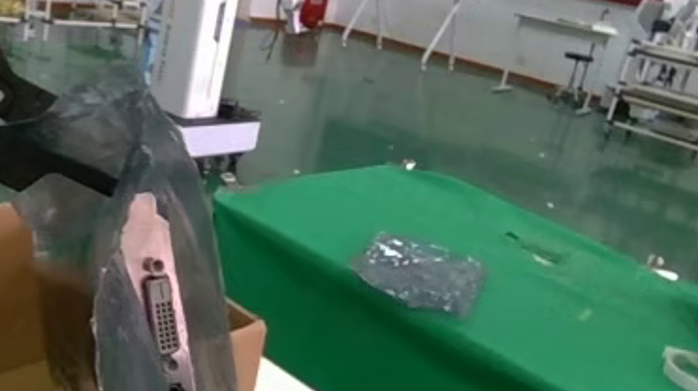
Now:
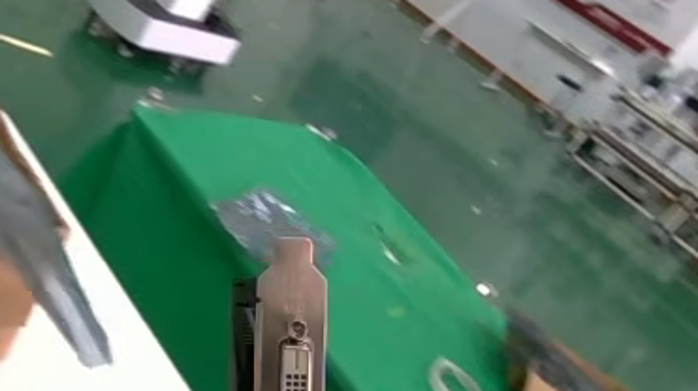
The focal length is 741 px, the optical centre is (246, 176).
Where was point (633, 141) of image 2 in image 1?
[666, 88]
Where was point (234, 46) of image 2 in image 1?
[256, 127]
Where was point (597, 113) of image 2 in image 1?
[618, 75]
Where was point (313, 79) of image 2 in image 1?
[337, 138]
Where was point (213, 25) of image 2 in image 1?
[228, 115]
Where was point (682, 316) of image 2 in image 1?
out of view
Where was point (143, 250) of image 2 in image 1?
[281, 346]
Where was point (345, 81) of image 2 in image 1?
[367, 130]
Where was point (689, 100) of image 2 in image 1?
out of view
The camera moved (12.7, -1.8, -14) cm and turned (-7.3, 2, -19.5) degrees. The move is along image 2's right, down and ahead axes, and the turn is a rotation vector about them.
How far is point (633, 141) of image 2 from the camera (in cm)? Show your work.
In image 1: (666, 88)
Lens distortion: small
With the camera's turn undone = (666, 88) rotated by (7.3, -2, 19.5) degrees = (658, 136)
Shift in x = 658 - 633 = 25 px
Pixels from centre = 658 - 246 = 412 px
Depth = (focal length * move right - pixels from centre * move ahead) / shift = (741 * 12.7 - 412 * (-14)) / 25 = (9410.7 - (-5768)) / 25 = 15178.7 / 25 = 607.1 cm
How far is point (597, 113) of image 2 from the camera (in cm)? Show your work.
In image 1: (618, 75)
Lens distortion: small
With the camera's turn undone = (618, 75) rotated by (7.3, -2, 19.5) degrees = (620, 108)
Shift in x = 620 - 597 = 23 px
Pixels from centre = 620 - 246 = 374 px
Depth = (focal length * move right - pixels from centre * move ahead) / shift = (741 * 12.7 - 374 * (-14)) / 23 = (9410.7 - (-5236)) / 23 = 14646.7 / 23 = 636.8 cm
